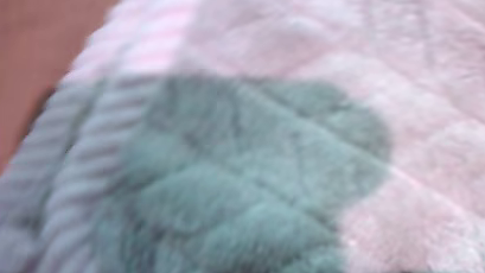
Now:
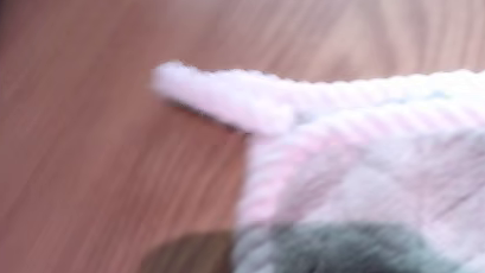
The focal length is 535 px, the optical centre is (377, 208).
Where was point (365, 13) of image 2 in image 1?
out of view
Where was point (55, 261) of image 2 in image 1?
out of view
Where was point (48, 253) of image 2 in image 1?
out of view
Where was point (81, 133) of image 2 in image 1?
out of view
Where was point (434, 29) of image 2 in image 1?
out of view
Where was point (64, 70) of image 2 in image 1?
out of view
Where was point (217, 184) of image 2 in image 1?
out of view
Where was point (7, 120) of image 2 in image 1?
out of view
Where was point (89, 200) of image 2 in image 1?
out of view
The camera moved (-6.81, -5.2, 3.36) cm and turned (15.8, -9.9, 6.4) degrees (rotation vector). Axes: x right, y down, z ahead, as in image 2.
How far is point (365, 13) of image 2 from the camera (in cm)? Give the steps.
Same point in image 1: out of view, so can't triangulate
Depth ≈ 17.5 cm
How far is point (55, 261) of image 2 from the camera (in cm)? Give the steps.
Same point in image 1: out of view, so can't triangulate
Depth ≈ 15.6 cm
